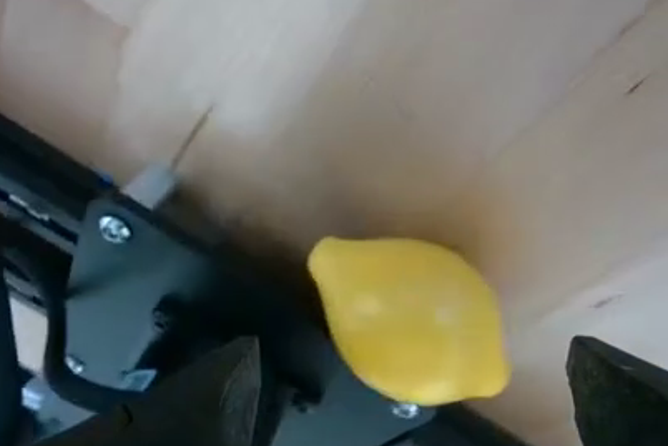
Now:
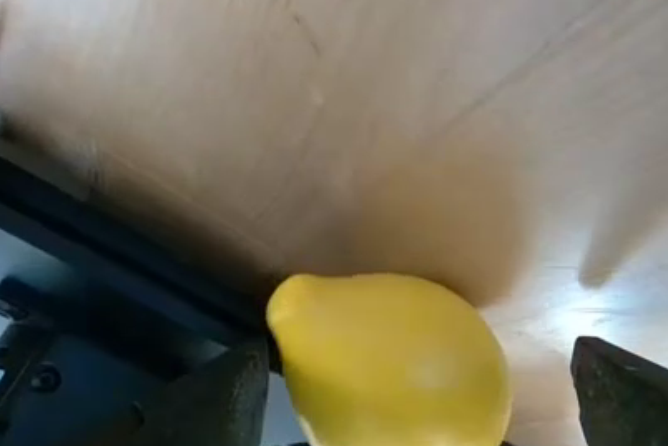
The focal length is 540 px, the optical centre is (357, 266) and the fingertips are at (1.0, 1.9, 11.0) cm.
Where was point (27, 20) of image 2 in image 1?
[221, 116]
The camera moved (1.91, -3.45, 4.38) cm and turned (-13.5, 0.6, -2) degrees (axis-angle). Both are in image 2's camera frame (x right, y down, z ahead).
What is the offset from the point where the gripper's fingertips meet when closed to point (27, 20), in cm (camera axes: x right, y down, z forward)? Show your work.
Same point in image 1: (221, 116)
Lens distortion: small
With the camera's turn undone = (221, 116) rotated by (13.5, -0.6, 2) degrees = (209, -40)
Parallax in x = 209 − 27 = 182 px
Pixels from centre = 209 − 357 = -148 px
Depth = (focal length × move right − pixels from centre × move ahead) / parallax = (540 × 1.91 − (-148) × 4.38) / 182 = (1031.4 − (-648.24)) / 182 = 1679.64 / 182 = 9.2 cm
Right of the camera = (x − centre x) × depth / focal length = (27 − 357) × 9.2 / 540 = -5.6 cm
Down from the camera = (y − centre y) × depth / focal length = (20 − 266) × 9.2 / 540 = -4.2 cm
Offset = (right, down, depth) − fingertips = (-5.6, -4.2, 9.2) − (1.0, 1.9, 11.0) = (-6.6, -6.1, -1.8) cm
Would the fingertips close on that exact spot? no
